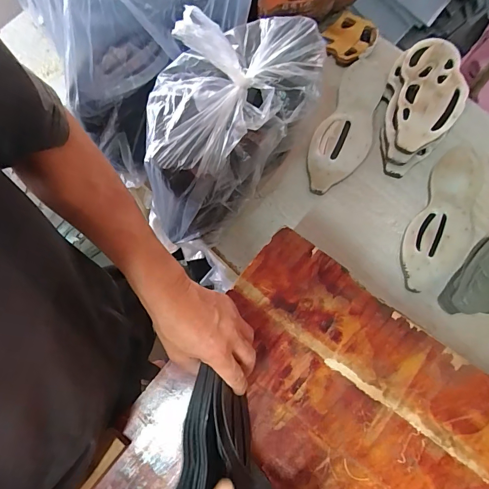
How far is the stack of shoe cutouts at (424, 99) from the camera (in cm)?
66.0
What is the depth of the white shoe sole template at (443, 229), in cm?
64.4
